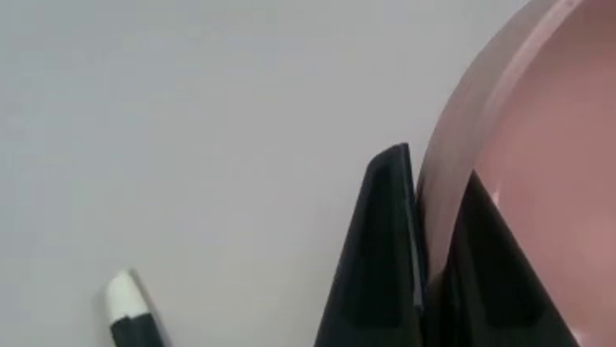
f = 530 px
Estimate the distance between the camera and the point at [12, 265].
Estimated at 14.1 inches.
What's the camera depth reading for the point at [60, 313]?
The point at [60, 313] sits about 13.3 inches away.
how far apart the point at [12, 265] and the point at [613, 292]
Around 13.7 inches, point to point.
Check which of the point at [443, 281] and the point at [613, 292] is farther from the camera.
That's the point at [613, 292].
